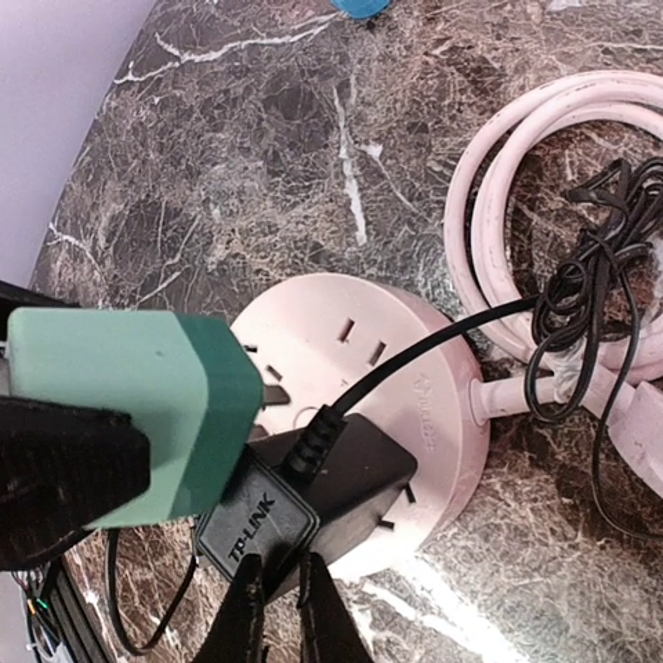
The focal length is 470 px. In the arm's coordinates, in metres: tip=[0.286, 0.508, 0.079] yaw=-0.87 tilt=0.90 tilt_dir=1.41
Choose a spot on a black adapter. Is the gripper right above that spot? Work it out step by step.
Black adapter: at (274, 517)
Spot straight below the gripper: (354, 544)
Offset right in the picture: about 0.002 m
Offset up in the picture: about 0.014 m
Picture right, in the arm's axes = (cos(yaw), sin(yaw)) = (cos(-0.87), sin(-0.87)) = (0.645, -0.764)
Picture up, in the arm's axes = (-sin(yaw), cos(yaw)) = (0.764, 0.645)
Move = offset right * picture right + offset up * picture up = 0.002 * (0.645, -0.764) + 0.014 * (0.764, 0.645) = (0.012, 0.008) m
Goal = tip + move = (0.286, 0.508) + (0.012, 0.008) = (0.298, 0.516) m
Length of the move = sqrt(0.012^2 + 0.008^2) = 0.014 m
Lined up (within 0.02 m)? 0.014 < 0.02, so yes
